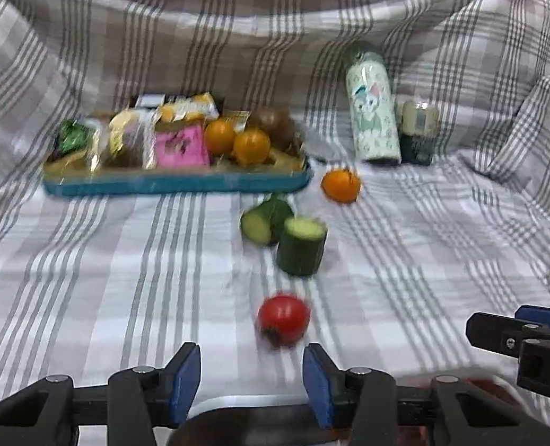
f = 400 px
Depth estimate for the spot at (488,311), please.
The camera's distance to the spot at (488,311) comes out to 29.8 cm.
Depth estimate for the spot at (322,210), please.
The camera's distance to the spot at (322,210) comes out to 40.2 cm.
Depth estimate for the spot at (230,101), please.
The camera's distance to the spot at (230,101) comes out to 59.2 cm.
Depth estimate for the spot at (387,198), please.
The camera's distance to the spot at (387,198) comes out to 45.6 cm.
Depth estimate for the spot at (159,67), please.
The camera's distance to the spot at (159,67) comes out to 53.9 cm.
